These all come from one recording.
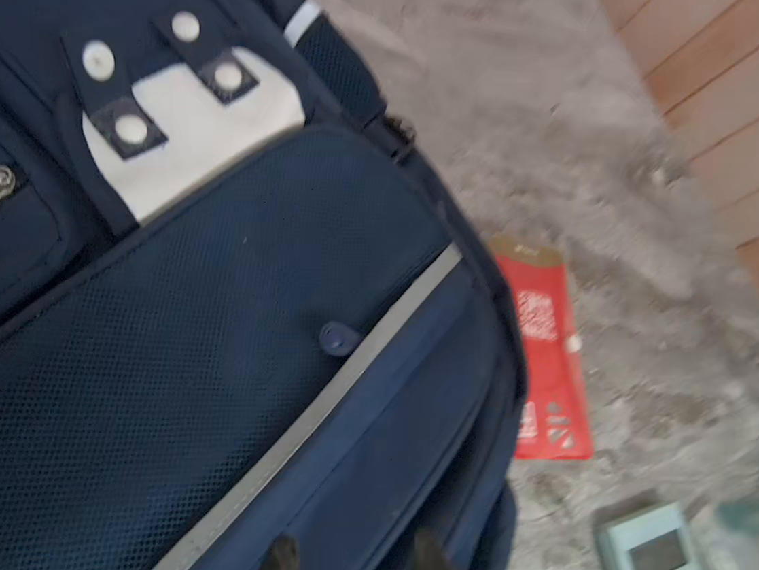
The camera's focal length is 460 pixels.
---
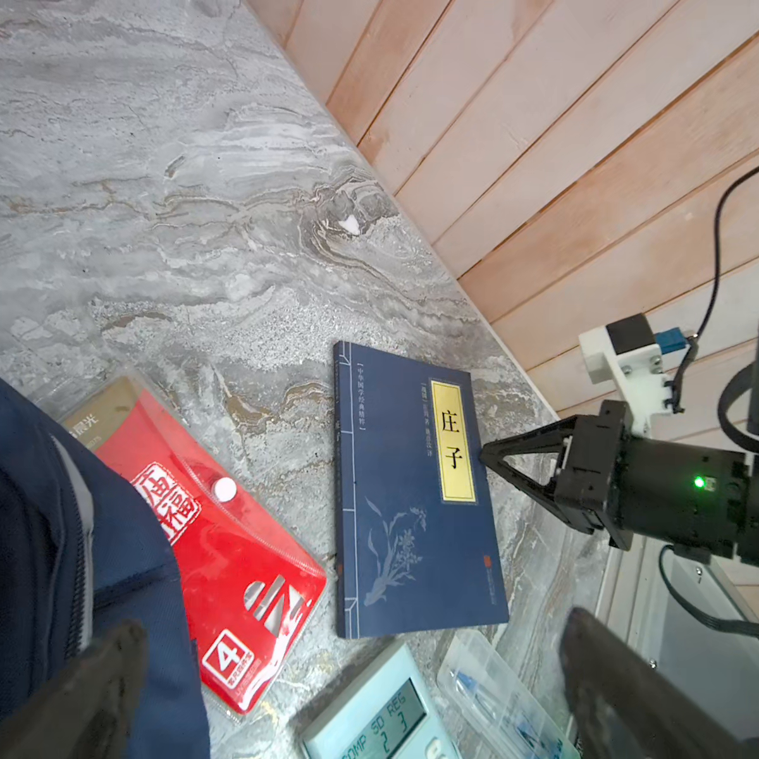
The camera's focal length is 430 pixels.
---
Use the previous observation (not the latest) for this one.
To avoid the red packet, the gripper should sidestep left.
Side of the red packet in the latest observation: left.
